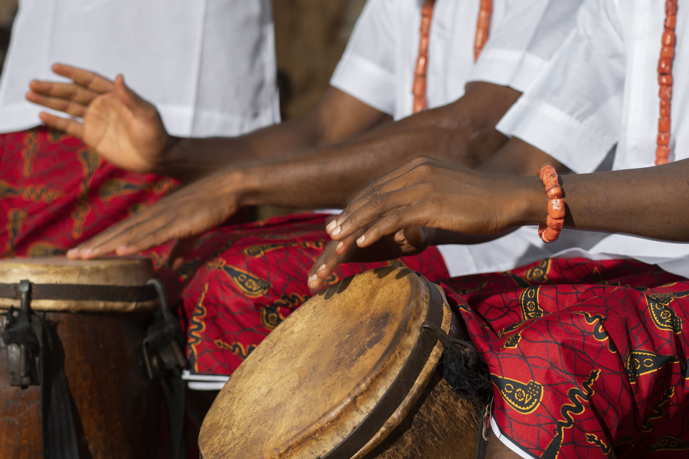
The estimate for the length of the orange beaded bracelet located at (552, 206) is 70mm.
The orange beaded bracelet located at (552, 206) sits 817mm from the camera.
